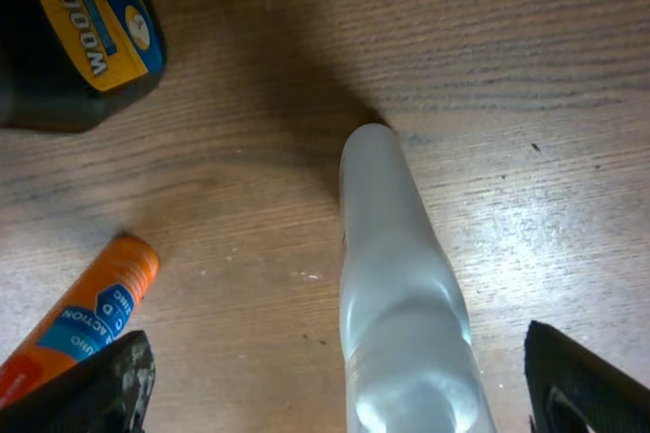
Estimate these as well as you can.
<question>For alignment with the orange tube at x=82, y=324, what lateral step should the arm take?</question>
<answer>Left by 3.6 inches</answer>
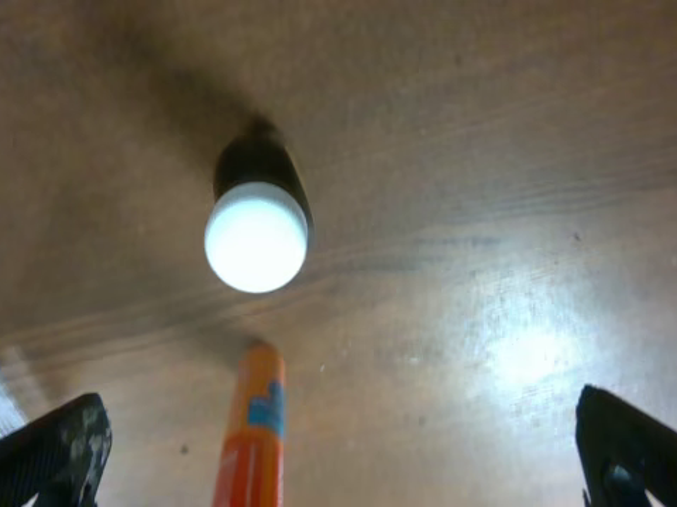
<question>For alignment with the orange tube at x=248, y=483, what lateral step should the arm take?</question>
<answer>Left by 1.2 inches</answer>
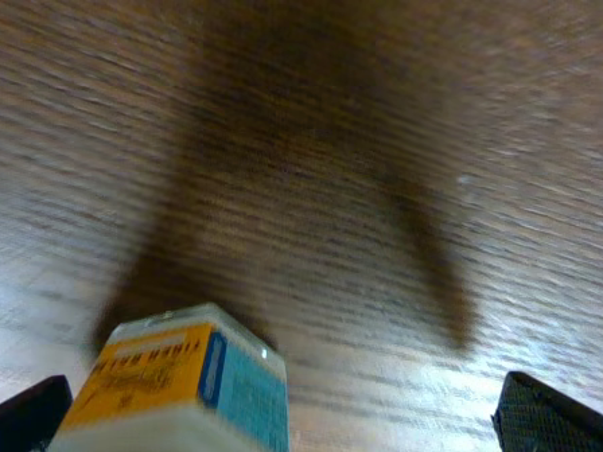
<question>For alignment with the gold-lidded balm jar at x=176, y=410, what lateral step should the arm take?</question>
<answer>Left by 0.7 inches</answer>
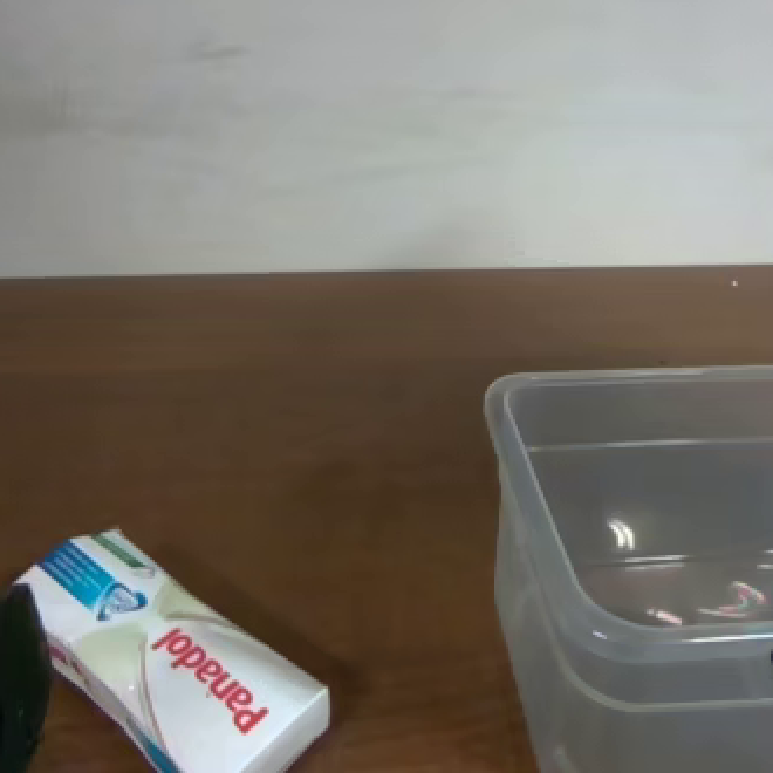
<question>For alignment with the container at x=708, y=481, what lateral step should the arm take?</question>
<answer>Right by 4.9 inches</answer>
